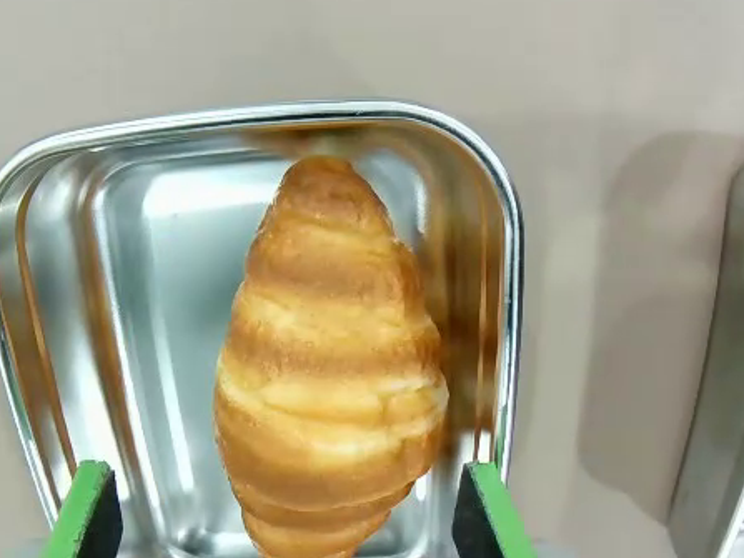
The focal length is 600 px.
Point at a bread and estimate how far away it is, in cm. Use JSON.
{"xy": [325, 362], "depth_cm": 15.1}
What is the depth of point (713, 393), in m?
0.176
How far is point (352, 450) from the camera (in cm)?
15.3
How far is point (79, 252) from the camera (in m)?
0.171
